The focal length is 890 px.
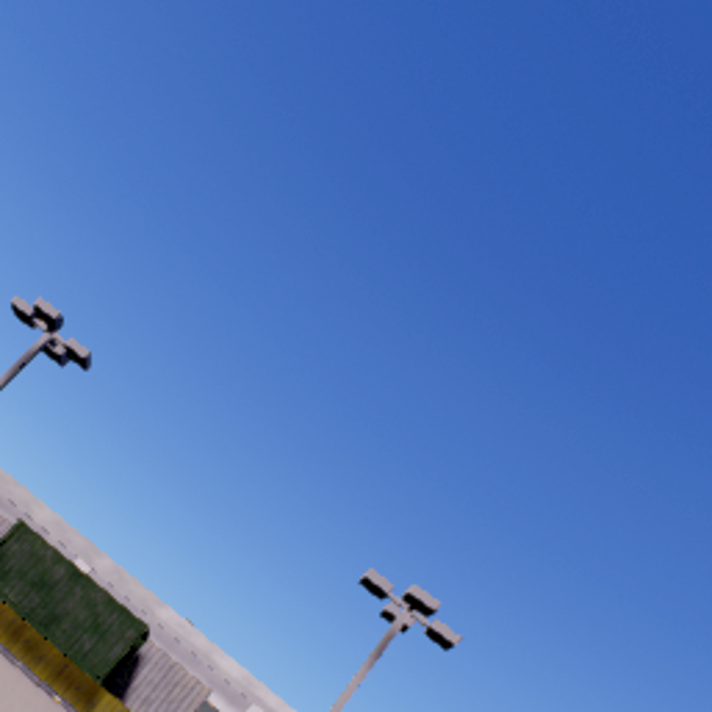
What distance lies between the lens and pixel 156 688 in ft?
104

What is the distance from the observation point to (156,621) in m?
40.7

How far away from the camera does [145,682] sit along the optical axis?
31.7m

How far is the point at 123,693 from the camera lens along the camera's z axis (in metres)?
31.3

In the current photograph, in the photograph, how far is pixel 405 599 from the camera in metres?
19.3

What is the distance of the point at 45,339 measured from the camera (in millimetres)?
20791
